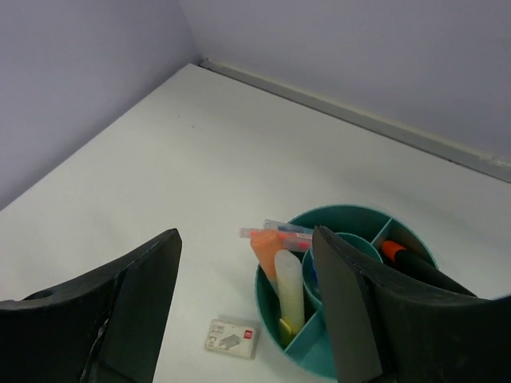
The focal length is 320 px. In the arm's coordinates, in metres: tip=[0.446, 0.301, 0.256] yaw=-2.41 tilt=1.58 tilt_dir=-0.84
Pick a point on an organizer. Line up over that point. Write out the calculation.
Organizer: pixel (309, 350)
Spot straight below the gripper: (291, 327)
Gap right in the picture ≈ 0.008 m
Gap up in the picture ≈ -0.005 m
Picture right, in the arm's axes = (cos(yaw), sin(yaw)) = (cos(-2.41), sin(-2.41)) = (-0.744, -0.668)
Picture up, in the arm's axes = (-sin(yaw), cos(yaw)) = (0.668, -0.744)
Move = gap right * picture right + gap up * picture up = 0.008 * (-0.744, -0.668) + (-0.005) * (0.668, -0.744) = (-0.009, -0.002) m
Goal = tip + move = (0.446, 0.301) + (-0.009, -0.002) = (0.437, 0.299) m
Distance to move = sqrt((-0.009)^2 + (-0.002)^2) = 0.009 m
Lined up before the move (within 0.02 m)? 0.009 < 0.02, so yes
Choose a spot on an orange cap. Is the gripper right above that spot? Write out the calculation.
Orange cap: pixel (265, 242)
Spot straight below the gripper: (291, 327)
Gap right in the picture ≈ -0.008 m
Gap up in the picture ≈ 0.048 m
Picture right, in the arm's axes = (cos(yaw), sin(yaw)) = (cos(-2.41), sin(-2.41)) = (-0.744, -0.668)
Picture up, in the arm's axes = (-sin(yaw), cos(yaw)) = (0.668, -0.744)
Move = gap right * picture right + gap up * picture up = -0.008 * (-0.744, -0.668) + 0.048 * (0.668, -0.744) = (0.038, -0.030) m
Goal = tip + move = (0.446, 0.301) + (0.038, -0.030) = (0.484, 0.271) m
Distance to move = sqrt(0.038^2 + (-0.030)^2) = 0.048 m
Lined up (within 0.02 m)? 0.048 >= 0.02, so no
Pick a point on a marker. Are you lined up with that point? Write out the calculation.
Marker: pixel (409, 262)
Spot straight below the gripper: (291, 327)
Gap right in the picture ≈ 0.097 m
Gap up in the picture ≈ 0.032 m
Picture right, in the arm's axes = (cos(yaw), sin(yaw)) = (cos(-2.41), sin(-2.41)) = (-0.744, -0.668)
Picture up, in the arm's axes = (-sin(yaw), cos(yaw)) = (0.668, -0.744)
Move = gap right * picture right + gap up * picture up = 0.097 * (-0.744, -0.668) + 0.032 * (0.668, -0.744) = (-0.051, -0.089) m
Goal = tip + move = (0.446, 0.301) + (-0.051, -0.089) = (0.395, 0.212) m
Distance to move = sqrt((-0.051)^2 + (-0.089)^2) = 0.103 m
Lined up (within 0.02 m)? 0.103 >= 0.02, so no
